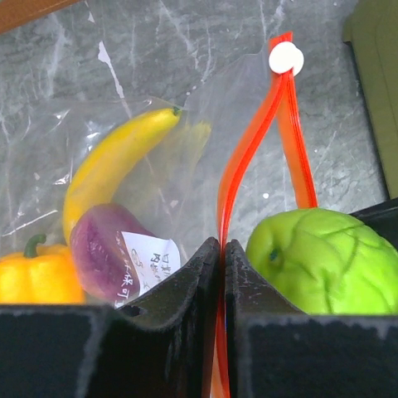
the white slider at column 286, row 58 width across - 0.7 inches
lens-to-yellow banana at column 110, row 162 distance - 11.0 inches
the white slider at column 286, row 58 camera range - 6.8 inches
